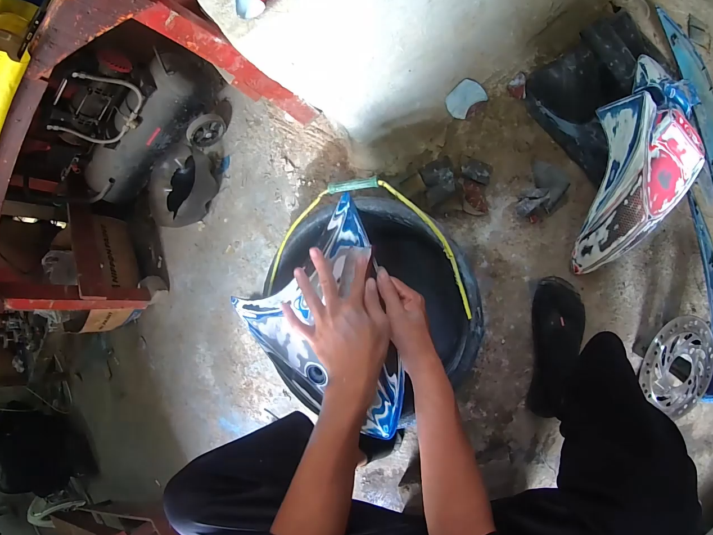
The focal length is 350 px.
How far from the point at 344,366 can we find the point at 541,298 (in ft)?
1.38

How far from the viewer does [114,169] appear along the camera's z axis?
783mm

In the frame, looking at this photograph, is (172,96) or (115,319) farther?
(115,319)

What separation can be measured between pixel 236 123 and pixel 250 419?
848 mm

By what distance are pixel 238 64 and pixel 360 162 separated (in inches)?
13.43

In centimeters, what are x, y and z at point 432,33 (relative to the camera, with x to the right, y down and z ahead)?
(13.5, -37.6, 45.8)

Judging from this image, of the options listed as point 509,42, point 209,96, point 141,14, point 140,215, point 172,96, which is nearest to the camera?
point 141,14

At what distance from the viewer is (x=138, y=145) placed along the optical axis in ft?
2.51

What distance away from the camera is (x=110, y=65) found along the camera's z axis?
1.767 feet

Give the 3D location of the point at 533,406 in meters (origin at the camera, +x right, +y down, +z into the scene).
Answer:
(0.364, 0.276, 0.591)

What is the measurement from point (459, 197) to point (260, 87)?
44.0cm

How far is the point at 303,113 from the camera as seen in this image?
2.281ft

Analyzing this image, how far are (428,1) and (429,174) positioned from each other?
0.36 metres

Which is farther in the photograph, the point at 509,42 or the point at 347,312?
the point at 509,42

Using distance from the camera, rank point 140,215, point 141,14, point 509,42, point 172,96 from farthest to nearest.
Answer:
point 140,215
point 172,96
point 509,42
point 141,14

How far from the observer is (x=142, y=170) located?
843 mm

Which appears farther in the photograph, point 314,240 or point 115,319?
point 115,319

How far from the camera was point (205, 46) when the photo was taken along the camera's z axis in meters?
0.42

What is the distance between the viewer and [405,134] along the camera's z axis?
696 millimetres

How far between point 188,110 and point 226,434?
37.39 inches

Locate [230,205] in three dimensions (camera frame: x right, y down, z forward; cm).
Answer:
(-34.7, -17.3, 90.4)

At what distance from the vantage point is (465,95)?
62.5 cm

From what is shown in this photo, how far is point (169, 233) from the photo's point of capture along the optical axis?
3.270 feet
